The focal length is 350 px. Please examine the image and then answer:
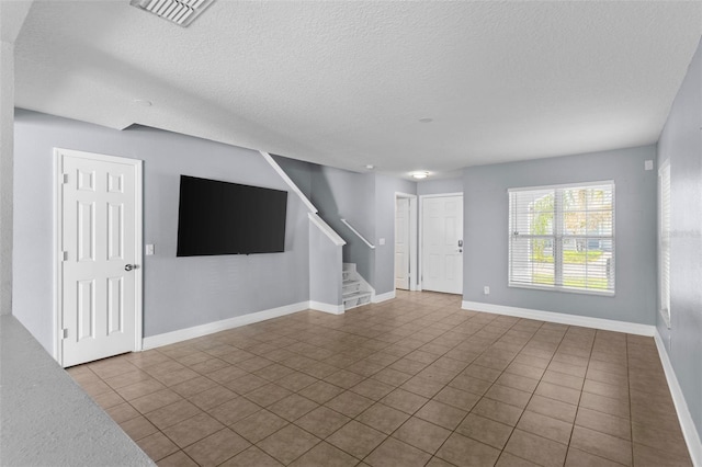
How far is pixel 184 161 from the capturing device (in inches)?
173

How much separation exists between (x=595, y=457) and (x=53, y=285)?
4.62 metres

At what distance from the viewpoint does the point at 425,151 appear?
4.82 metres

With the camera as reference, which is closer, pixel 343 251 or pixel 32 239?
pixel 32 239

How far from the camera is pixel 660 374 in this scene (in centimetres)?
335

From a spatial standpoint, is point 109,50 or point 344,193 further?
point 344,193

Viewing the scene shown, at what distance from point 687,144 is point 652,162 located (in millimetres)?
2564

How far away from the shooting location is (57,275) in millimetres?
3404

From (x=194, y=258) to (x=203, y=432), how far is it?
8.23ft

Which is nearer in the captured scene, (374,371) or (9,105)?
(9,105)

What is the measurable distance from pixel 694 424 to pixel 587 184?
11.5ft

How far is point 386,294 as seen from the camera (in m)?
6.86

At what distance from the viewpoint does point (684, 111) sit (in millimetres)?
2512

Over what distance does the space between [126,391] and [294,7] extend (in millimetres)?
3253

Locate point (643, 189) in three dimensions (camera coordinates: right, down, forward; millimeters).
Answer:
(3766, -572, 4535)

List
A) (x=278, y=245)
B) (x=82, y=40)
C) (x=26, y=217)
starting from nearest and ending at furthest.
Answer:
1. (x=82, y=40)
2. (x=26, y=217)
3. (x=278, y=245)

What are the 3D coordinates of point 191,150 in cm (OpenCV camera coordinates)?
(-202, -105, 445)

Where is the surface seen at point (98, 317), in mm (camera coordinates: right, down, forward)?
(-2658, 882, 3701)

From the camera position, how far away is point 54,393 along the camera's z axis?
986mm

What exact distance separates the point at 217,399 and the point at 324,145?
3.08 meters

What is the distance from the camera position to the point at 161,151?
165 inches

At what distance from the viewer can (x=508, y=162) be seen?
5570mm

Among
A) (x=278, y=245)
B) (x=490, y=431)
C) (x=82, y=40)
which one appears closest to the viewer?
(x=82, y=40)
